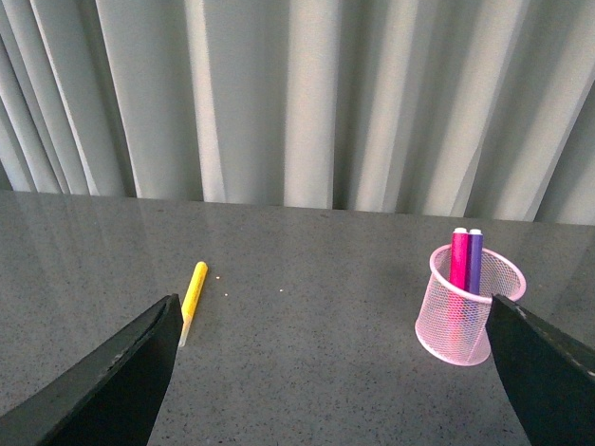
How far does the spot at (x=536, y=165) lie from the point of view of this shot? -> 61.8 centimetres or so.
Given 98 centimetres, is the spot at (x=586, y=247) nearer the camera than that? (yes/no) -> yes
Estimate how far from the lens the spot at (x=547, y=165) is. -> 61.1 centimetres from the camera.
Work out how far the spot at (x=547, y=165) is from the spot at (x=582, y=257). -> About 15.4 centimetres.
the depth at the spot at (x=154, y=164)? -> Around 65.3 centimetres.
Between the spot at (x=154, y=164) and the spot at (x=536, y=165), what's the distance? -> Roughly 63.9 centimetres in a straight line.
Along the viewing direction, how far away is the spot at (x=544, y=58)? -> The camera is 56.2 centimetres from the spot at (x=544, y=58).
